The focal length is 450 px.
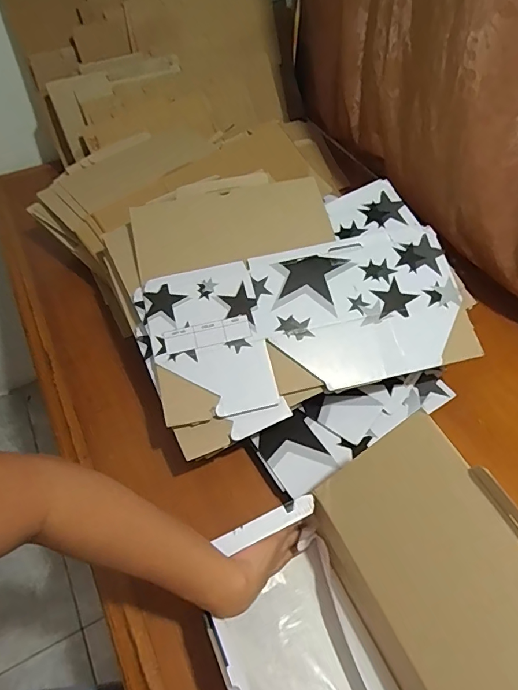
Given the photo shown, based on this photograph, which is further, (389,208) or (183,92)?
(183,92)

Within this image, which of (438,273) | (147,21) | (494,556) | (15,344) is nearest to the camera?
(494,556)

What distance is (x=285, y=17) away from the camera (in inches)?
40.47

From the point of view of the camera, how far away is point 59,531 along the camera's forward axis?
12.13 inches

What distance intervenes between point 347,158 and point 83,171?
0.570 m

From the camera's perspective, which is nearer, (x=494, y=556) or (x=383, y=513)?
(x=494, y=556)

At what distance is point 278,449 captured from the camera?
57.5 cm

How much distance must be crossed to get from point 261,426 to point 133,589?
0.754 ft

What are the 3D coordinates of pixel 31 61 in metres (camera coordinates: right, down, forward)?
(-0.397, -0.495, 0.785)

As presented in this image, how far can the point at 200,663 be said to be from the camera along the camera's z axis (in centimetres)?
49.0

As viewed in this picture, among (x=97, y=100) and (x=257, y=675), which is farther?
(x=97, y=100)

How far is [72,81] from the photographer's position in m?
0.828

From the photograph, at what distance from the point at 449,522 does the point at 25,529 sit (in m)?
0.333

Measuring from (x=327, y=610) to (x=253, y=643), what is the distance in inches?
3.36

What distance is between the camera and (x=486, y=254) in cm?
72.6

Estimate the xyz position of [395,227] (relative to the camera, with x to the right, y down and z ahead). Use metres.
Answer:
(0.195, -0.168, 0.642)

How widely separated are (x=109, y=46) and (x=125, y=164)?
0.826 feet

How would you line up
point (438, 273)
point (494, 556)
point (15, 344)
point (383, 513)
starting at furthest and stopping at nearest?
1. point (15, 344)
2. point (438, 273)
3. point (383, 513)
4. point (494, 556)

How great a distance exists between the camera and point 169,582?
1.213 feet

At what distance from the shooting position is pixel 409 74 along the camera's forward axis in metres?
0.693

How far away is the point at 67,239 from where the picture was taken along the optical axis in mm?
749

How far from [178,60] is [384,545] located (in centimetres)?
91.4

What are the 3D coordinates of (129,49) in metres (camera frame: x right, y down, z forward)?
(-0.255, -0.581, 0.883)
